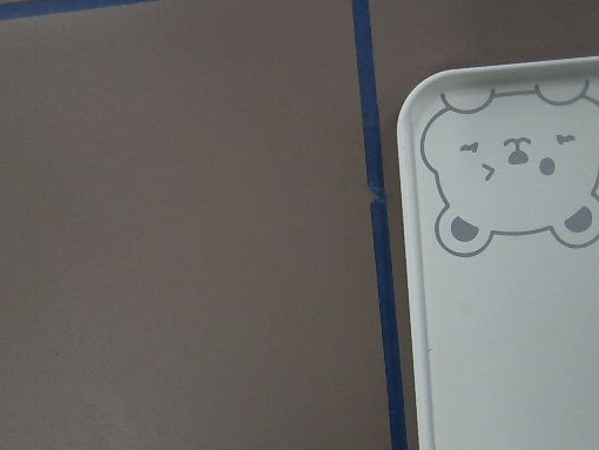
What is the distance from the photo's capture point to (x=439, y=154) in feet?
1.057

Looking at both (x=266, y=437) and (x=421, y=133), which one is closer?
(x=421, y=133)

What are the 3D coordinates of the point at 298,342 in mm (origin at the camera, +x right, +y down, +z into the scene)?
(0, 73, 338)

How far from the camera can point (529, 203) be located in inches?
12.69

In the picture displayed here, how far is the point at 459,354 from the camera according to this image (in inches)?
13.02

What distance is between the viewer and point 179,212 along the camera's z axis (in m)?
0.335

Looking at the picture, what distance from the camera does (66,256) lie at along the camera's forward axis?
13.40 inches

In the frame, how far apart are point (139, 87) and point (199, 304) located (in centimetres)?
13.8

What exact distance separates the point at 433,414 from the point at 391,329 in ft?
0.188

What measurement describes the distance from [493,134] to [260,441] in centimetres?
23.6

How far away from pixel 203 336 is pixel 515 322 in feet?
0.622

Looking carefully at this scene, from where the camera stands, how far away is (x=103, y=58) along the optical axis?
0.329m

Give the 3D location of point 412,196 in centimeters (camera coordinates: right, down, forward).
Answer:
(6.7, -1.7, 32.4)

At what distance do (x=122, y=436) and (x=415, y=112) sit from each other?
0.272m

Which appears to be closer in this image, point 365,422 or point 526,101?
point 526,101

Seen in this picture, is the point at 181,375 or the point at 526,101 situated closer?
the point at 526,101

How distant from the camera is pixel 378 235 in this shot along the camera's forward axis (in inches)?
13.02

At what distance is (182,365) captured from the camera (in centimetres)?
34.3

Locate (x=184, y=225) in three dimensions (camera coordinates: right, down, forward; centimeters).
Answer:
(-7.1, 0.0, 33.6)

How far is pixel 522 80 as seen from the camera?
316 millimetres

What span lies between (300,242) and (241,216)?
39 mm
